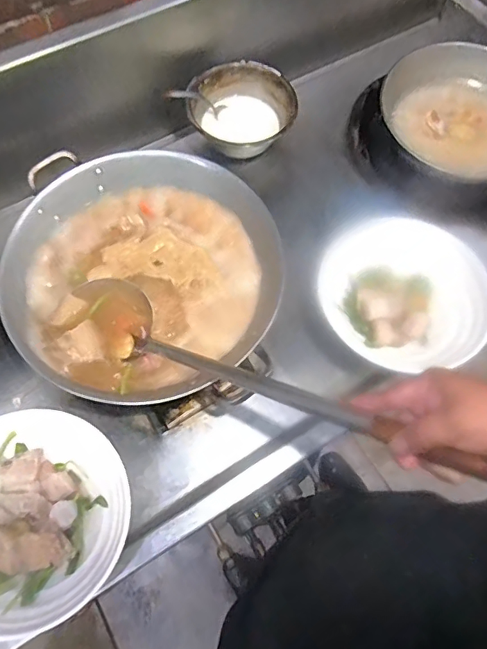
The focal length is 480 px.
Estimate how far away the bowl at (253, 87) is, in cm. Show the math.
Opposite edges: (186, 110), (298, 110)
Real span ~ 18.8 cm
Span in pixels = 298 - 186 = 112 px
Distance = focal length * real span / span in pixels = 480 * 18.8 / 112 = 80.6 cm
